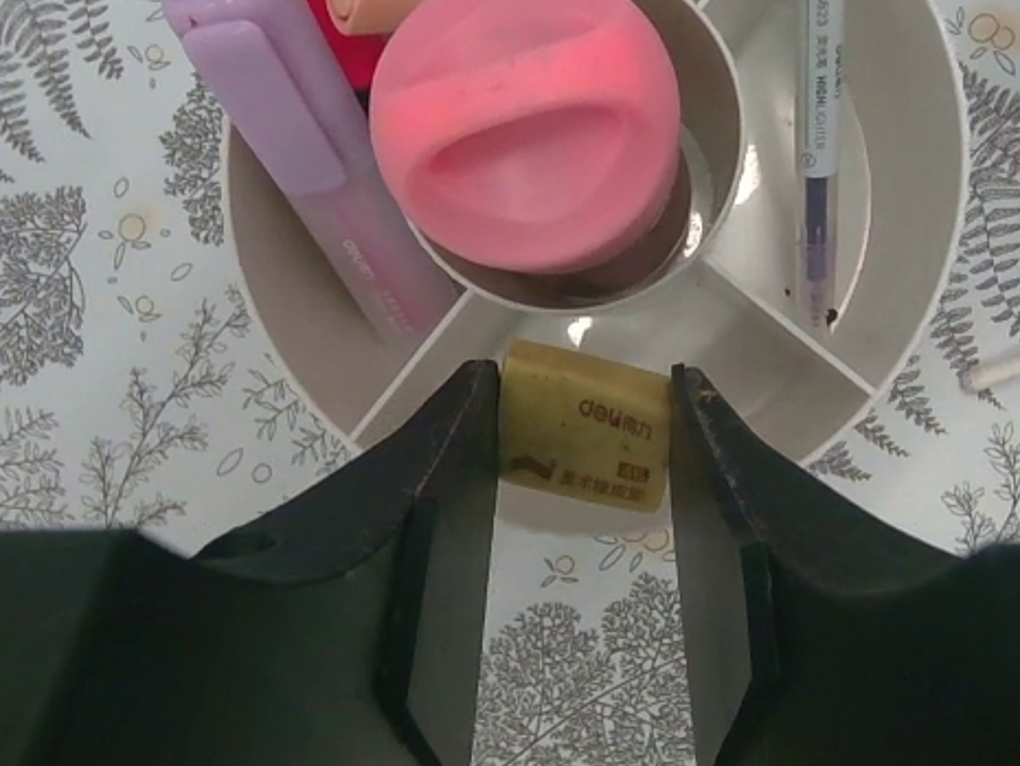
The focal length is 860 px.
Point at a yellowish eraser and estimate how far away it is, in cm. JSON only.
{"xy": [591, 435], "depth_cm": 14.3}
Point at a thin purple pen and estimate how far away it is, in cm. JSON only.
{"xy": [821, 36], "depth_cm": 17.4}
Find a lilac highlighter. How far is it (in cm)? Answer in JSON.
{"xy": [290, 121], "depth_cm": 15.6}
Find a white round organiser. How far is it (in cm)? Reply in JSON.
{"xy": [915, 77], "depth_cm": 17.1}
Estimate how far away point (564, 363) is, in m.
0.14
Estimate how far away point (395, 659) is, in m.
0.07
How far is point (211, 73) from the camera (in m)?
0.15
